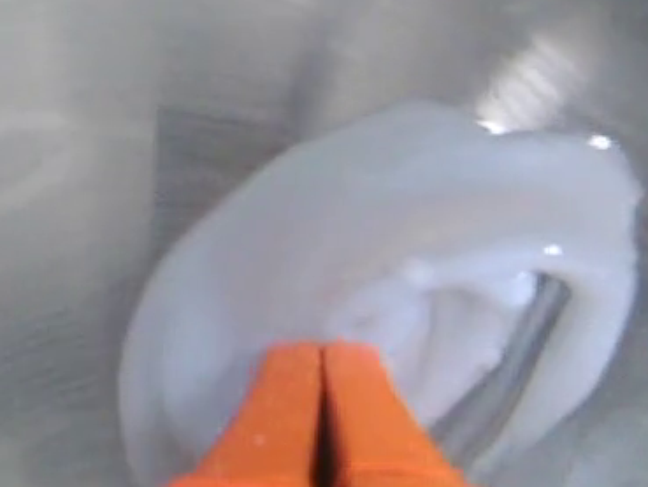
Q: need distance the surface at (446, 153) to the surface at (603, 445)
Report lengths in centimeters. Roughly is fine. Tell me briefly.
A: It's about 5 cm.
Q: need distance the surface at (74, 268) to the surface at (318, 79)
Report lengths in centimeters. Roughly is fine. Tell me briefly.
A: It's about 4 cm.
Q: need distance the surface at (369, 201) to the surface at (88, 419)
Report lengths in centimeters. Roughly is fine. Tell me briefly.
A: It's about 5 cm.
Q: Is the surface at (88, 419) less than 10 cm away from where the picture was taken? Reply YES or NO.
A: NO
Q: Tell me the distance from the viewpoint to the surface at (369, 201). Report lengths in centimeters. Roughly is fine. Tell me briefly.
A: About 12 cm from the camera.
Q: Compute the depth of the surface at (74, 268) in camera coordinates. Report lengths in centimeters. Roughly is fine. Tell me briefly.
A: 12 cm, roughly.
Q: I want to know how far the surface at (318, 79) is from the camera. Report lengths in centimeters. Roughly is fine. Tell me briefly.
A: It's about 12 cm away.
